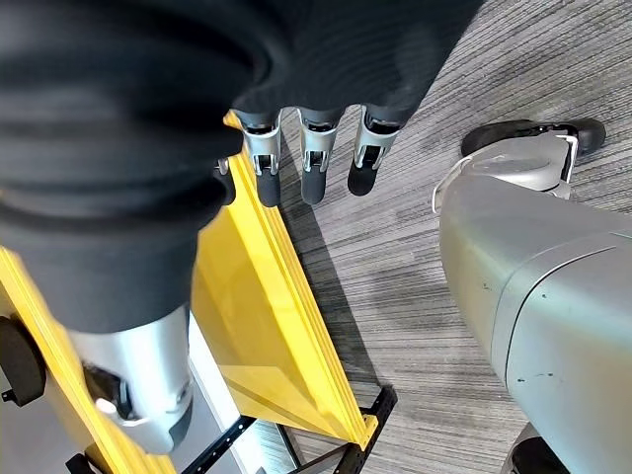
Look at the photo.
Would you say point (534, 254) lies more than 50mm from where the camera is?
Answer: Yes.
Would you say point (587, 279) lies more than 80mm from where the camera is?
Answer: Yes.
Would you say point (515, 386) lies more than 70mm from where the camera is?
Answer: Yes.
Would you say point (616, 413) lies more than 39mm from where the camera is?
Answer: Yes.
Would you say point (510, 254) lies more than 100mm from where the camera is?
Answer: Yes.
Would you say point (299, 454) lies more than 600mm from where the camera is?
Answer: Yes.
